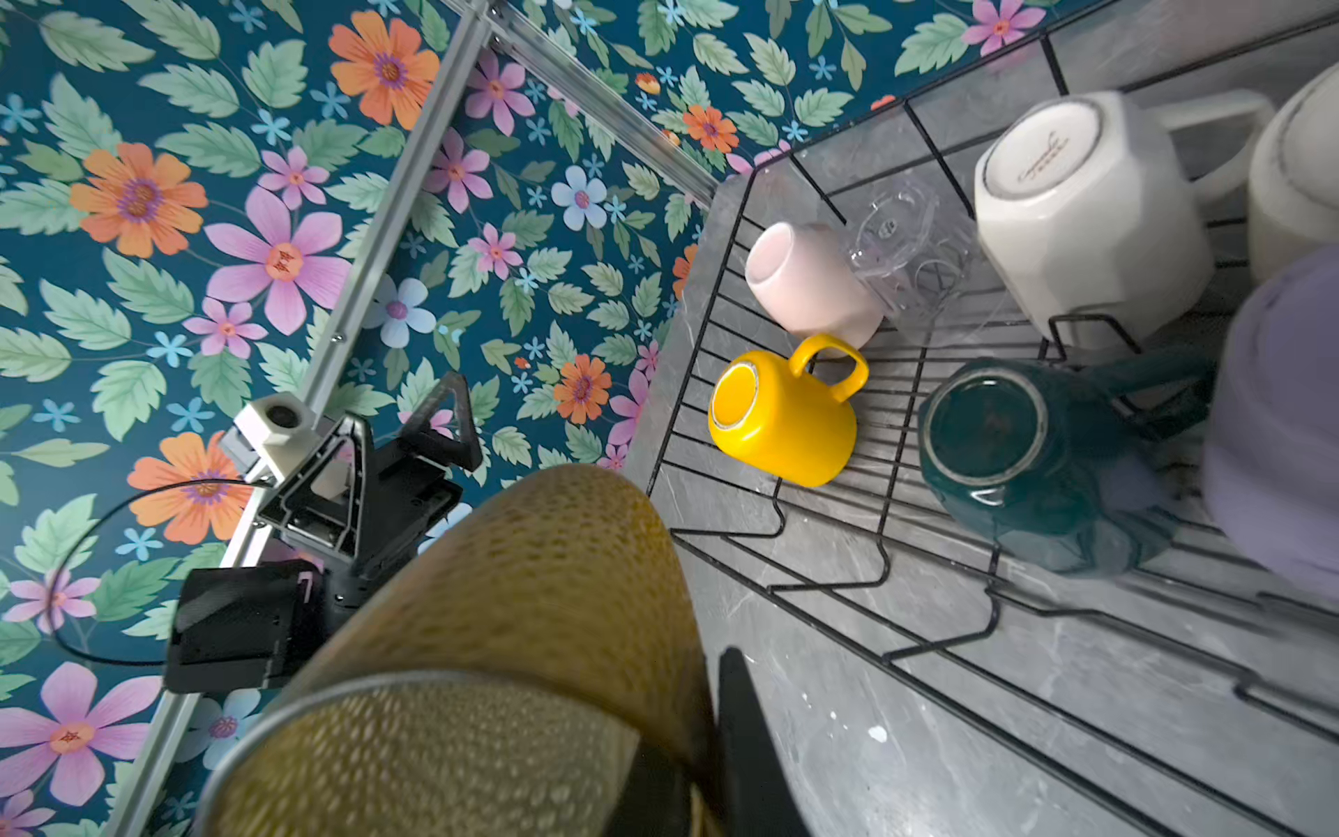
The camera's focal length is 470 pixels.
[request] In a mirror-image copy of the picture, is the dark green mug at (1039, 472) farther right than the lilac tumbler at (1243, 495)? Return JSON.
[reply] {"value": "yes"}
[request] In the camera image, is it false that the yellow mug at (783, 420) isn't on the dark green mug at (1039, 472)'s left? Return JSON.
[reply] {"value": "yes"}
[request] Seen from the camera, does reaching the yellow mug at (783, 420) from its left put the hand between the lilac tumbler at (1243, 495) and the yellow mug at (783, 420)? Return JSON.
[reply] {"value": "no"}
[request] If this photo were rotated 90 degrees clockwise, would the dish rack at (1197, 585) end up nearer the top or bottom? Return JSON.
[reply] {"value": "bottom"}
